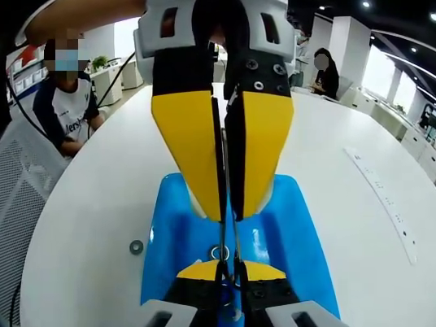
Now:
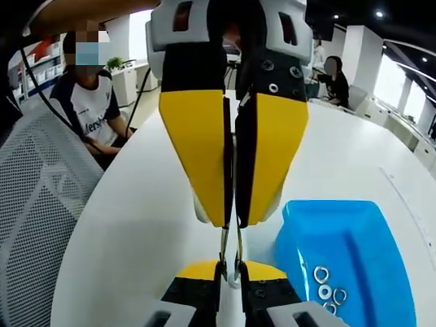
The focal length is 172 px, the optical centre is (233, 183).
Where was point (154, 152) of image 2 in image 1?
[108, 144]
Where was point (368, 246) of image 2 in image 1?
[288, 227]
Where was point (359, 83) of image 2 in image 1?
[346, 73]
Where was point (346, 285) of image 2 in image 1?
hidden
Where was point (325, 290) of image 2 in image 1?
hidden
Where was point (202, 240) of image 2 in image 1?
[121, 212]
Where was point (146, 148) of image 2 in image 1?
[103, 142]
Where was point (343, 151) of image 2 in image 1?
[297, 132]
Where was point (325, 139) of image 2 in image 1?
hidden
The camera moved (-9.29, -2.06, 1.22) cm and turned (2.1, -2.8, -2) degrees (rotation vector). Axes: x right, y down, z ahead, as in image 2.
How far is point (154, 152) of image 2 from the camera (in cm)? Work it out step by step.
Same point in image 1: (108, 144)
Lens distortion: too large to triangulate
Estimated depth ~ 25.9 cm
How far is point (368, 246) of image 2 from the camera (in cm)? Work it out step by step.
Same point in image 1: (288, 227)
Lens distortion: too large to triangulate
Estimated depth ~ 13.8 cm
